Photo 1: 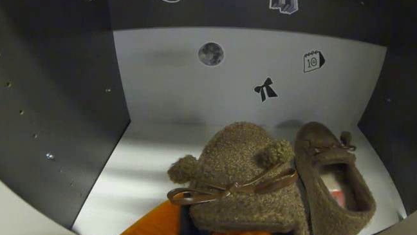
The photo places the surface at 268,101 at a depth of 35.7 cm.
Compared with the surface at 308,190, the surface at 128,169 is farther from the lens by 7.8 cm.
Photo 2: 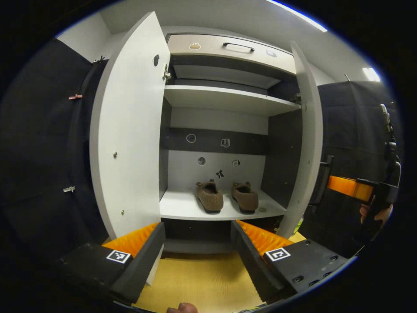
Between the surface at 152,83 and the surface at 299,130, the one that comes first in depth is the surface at 152,83.
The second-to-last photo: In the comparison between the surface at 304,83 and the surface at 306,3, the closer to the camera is the surface at 306,3.
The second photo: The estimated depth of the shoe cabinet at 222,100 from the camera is 48.4 cm.
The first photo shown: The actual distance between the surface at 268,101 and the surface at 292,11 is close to 18.1 cm.
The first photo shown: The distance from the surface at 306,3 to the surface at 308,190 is 29.2 cm.
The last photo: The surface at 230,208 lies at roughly 48.5 cm from the camera.
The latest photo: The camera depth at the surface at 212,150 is 66.5 cm.
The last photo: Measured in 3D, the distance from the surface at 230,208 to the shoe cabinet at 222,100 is 45.9 cm.
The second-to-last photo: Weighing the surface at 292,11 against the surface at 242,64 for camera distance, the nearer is the surface at 292,11.
